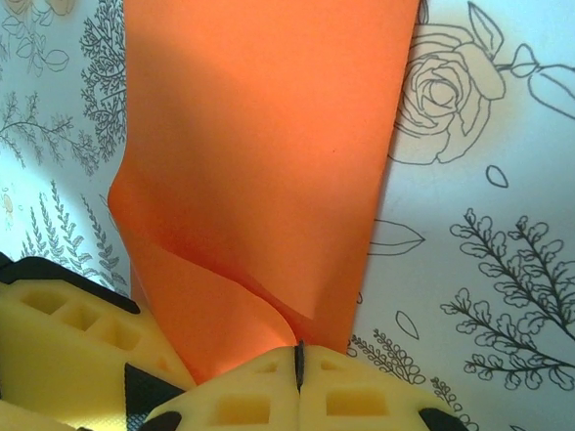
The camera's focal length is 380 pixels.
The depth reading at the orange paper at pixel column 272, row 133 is 4 in.
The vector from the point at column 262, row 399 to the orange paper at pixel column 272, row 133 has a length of 2 in.
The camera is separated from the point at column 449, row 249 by 3 in.
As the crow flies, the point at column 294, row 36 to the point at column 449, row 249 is 2 in.
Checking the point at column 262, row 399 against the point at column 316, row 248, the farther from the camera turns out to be the point at column 316, row 248.
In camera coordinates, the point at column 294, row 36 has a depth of 3 in.
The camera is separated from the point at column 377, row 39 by 3 in.
